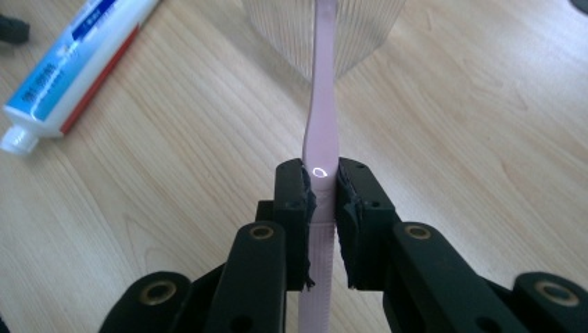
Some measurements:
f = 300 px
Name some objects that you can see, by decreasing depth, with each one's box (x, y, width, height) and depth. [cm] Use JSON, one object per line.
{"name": "toothpaste tube", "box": [0, 0, 159, 155], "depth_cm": 22.1}
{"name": "black plastic part", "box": [336, 158, 65, 132], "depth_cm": 9.2}
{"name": "black plastic part", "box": [100, 272, 91, 61], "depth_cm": 6.7}
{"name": "black plastic part", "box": [510, 272, 78, 61], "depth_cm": 6.5}
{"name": "black plastic part", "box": [391, 222, 137, 111], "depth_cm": 6.5}
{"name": "black plastic part", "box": [204, 222, 82, 111], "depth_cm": 6.4}

